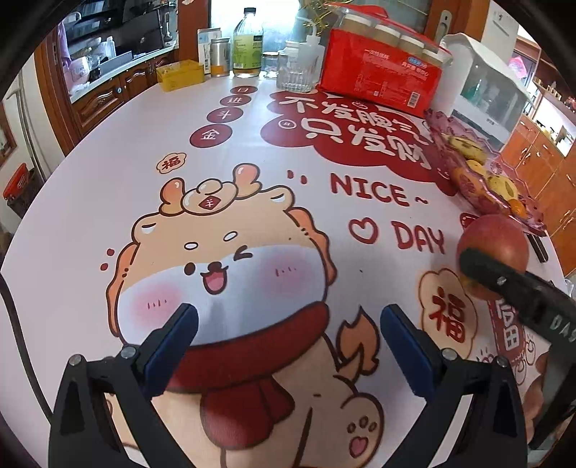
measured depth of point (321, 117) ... 309 mm
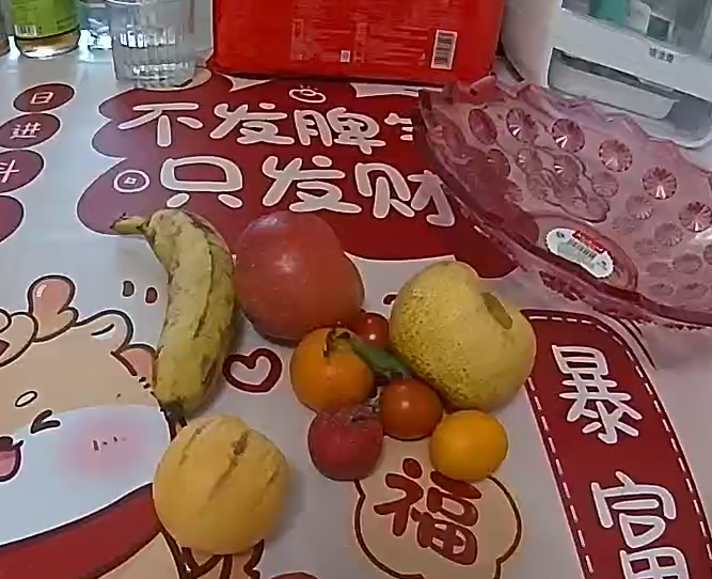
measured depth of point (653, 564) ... 285 mm
